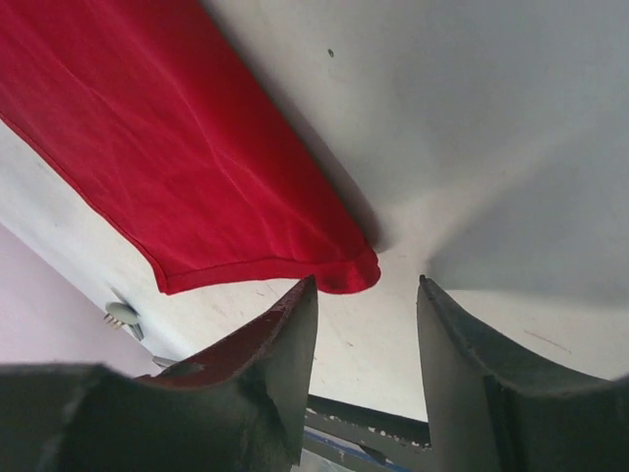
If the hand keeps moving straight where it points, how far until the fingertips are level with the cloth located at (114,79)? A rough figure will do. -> 7 centimeters.
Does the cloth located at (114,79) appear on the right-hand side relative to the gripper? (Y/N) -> N.
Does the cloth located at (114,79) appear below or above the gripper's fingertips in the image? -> Above.
